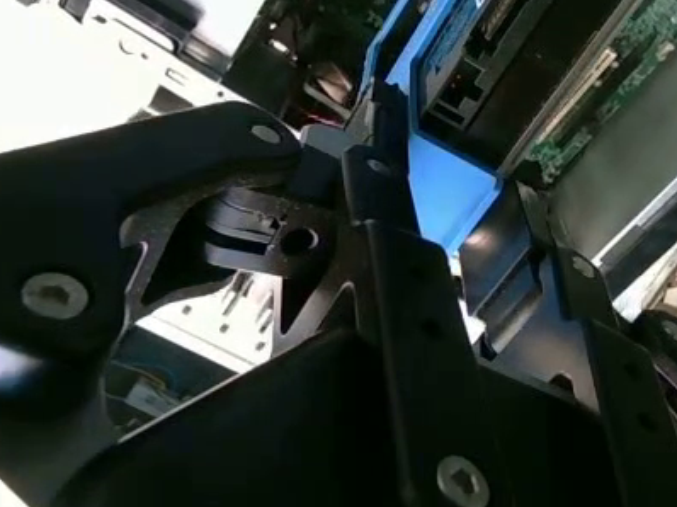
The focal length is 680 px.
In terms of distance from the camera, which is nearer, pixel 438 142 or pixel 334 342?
pixel 334 342

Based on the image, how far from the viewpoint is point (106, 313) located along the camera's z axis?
0.234ft

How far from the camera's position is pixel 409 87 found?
0.15 m

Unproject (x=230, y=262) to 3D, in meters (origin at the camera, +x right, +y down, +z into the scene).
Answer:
(-0.017, 0.001, 0.109)

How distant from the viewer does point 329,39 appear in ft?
1.54

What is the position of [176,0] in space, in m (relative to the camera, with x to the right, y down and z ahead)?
(-0.080, -0.125, 0.332)

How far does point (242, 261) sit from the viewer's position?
109mm

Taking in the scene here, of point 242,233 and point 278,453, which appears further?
point 242,233

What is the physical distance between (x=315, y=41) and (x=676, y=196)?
26.0 cm

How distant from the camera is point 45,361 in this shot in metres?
0.07

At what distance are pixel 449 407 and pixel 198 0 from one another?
0.30 m

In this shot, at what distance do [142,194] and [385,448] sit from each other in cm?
4.3

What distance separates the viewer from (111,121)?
559mm

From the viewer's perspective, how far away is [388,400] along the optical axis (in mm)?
72

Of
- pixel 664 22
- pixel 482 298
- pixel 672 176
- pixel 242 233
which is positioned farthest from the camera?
pixel 664 22

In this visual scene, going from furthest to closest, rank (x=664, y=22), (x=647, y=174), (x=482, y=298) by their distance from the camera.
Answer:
(x=664, y=22)
(x=647, y=174)
(x=482, y=298)

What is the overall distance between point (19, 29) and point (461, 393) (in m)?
0.54

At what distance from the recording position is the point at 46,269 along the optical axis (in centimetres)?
7.2

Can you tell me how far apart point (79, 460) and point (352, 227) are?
1.84 inches

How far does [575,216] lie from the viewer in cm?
45.7

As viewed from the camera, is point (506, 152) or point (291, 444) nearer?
point (291, 444)

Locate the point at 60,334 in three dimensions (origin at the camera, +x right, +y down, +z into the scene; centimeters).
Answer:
(-2.6, 0.8, 6.8)

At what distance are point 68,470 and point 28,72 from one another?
21.44 inches
